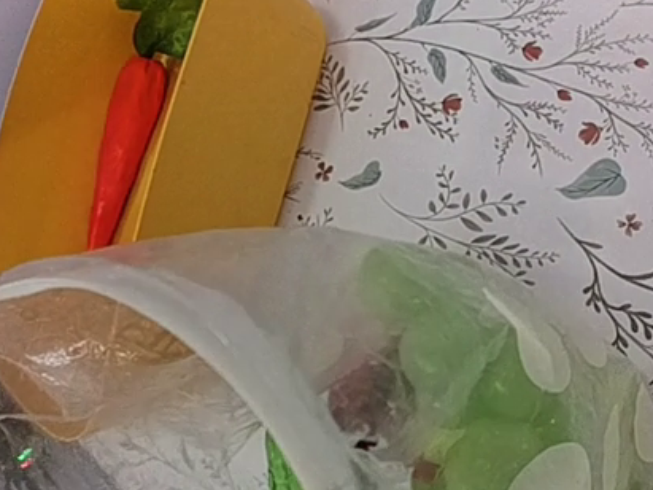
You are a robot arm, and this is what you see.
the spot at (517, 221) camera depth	260 mm
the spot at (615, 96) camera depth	236 mm
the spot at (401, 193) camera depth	297 mm
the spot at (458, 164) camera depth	280 mm
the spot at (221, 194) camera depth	277 mm
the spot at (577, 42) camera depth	248 mm
